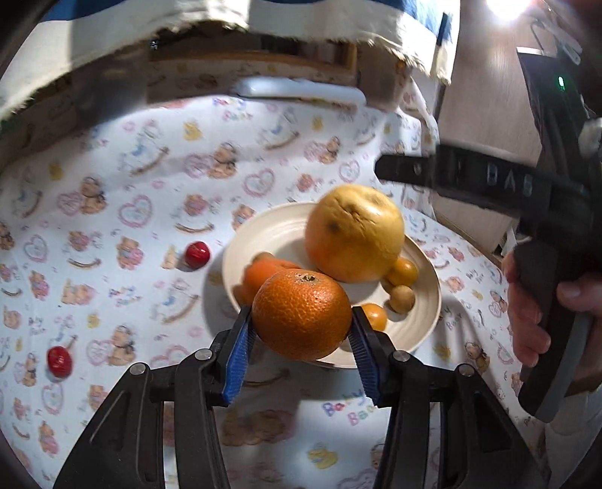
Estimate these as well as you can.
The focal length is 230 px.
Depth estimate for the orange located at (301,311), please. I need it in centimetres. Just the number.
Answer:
9
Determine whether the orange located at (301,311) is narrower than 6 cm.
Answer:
yes
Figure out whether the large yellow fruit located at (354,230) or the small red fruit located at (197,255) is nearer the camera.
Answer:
large yellow fruit
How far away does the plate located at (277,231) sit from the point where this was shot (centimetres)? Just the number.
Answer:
24
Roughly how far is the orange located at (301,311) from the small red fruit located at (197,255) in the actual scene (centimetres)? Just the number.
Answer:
14
